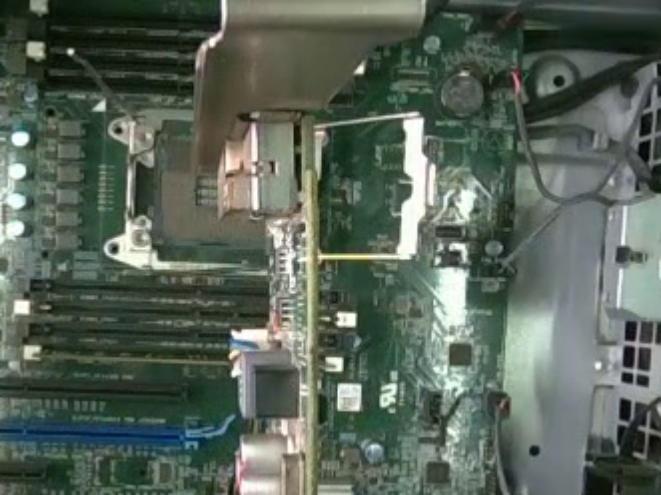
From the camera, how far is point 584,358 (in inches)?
16.44

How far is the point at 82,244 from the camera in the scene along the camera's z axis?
1.183 ft

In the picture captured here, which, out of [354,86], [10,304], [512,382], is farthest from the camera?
[512,382]

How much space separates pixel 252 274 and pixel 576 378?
175 mm

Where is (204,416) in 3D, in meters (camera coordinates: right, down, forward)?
(-0.059, 0.080, 0.365)

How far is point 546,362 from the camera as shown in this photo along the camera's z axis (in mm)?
414

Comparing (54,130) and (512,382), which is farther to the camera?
(512,382)

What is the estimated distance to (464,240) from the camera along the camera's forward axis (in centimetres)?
39.1

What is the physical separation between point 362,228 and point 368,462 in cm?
11.3

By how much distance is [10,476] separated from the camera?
342 millimetres

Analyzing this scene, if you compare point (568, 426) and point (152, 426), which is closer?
point (152, 426)

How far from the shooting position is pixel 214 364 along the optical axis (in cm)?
36.6

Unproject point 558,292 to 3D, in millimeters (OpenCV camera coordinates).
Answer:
(113, 24, 417)

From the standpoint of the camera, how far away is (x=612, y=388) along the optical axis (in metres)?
0.416

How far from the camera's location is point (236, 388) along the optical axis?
36.7cm

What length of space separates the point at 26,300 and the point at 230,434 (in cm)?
11.4

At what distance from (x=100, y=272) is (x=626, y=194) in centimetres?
26.0
